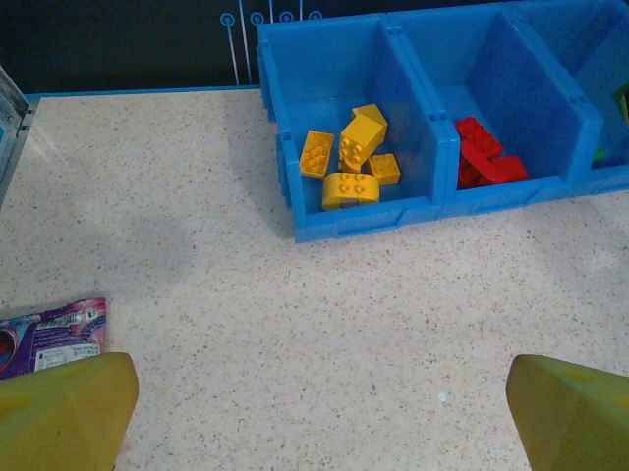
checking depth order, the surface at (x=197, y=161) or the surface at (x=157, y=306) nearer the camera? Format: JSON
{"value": "surface at (x=157, y=306)"}

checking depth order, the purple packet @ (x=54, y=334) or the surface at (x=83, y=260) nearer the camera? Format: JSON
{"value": "purple packet @ (x=54, y=334)"}

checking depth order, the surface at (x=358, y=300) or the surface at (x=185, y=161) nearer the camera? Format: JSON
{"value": "surface at (x=358, y=300)"}

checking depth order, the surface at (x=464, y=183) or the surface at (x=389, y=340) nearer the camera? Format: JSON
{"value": "surface at (x=389, y=340)"}

